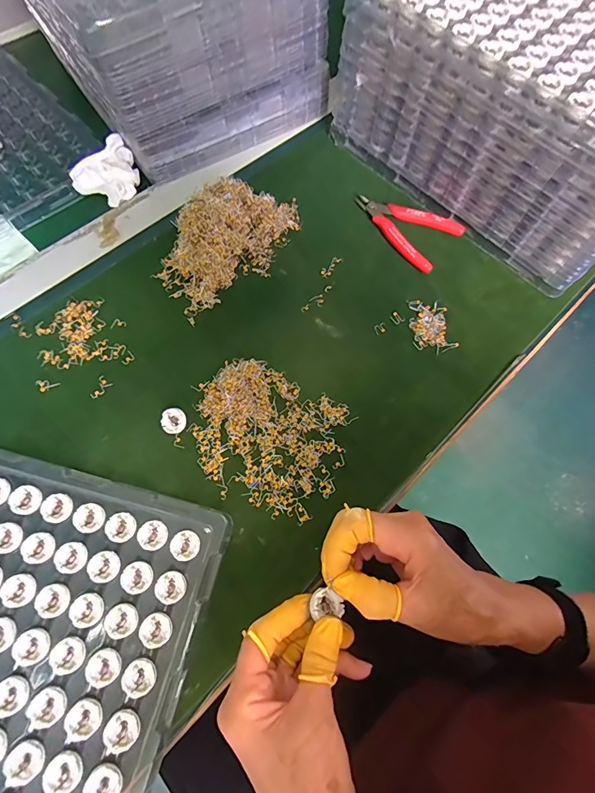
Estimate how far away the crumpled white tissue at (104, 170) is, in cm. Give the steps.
Opposite edges: (79, 194), (130, 150)
True size ≈ 7.9 cm
Apparent size = sqrt((130 - 79)^2 + (194 - 150)^2) = 67 px
Focal length ≈ 390 px
Depth = focal length * true size / apparent size = 390 * 7.9 / 67 = 46.0 cm
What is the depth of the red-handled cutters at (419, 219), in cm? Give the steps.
Opposite edges: (356, 200), (433, 266)
True size ≈ 12.0 cm
Apparent size = sqrt((433 - 356)^2 + (266 - 200)^2) = 101 px
Depth = focal length * true size / apparent size = 390 * 12.0 / 101 = 46.3 cm
